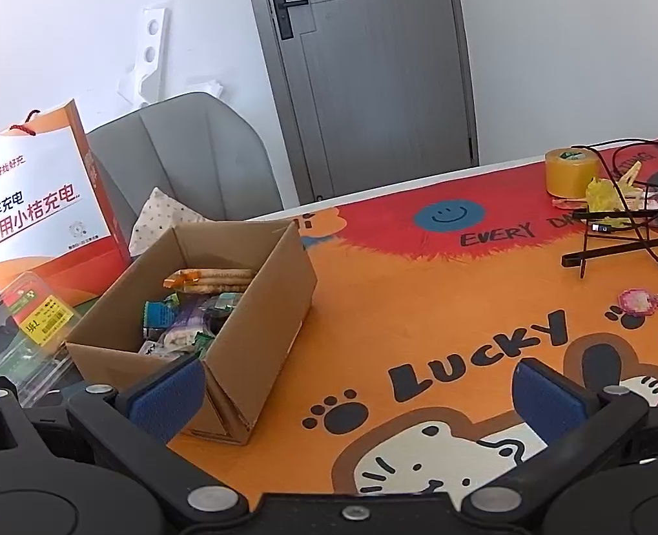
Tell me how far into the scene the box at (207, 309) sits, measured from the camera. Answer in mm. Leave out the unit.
443
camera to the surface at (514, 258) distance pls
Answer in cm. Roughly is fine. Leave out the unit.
51
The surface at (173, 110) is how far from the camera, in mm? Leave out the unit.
1106
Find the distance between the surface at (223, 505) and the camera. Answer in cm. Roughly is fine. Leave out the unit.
6
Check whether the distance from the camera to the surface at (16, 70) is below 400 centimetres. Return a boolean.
True
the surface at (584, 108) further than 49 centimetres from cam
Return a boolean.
True
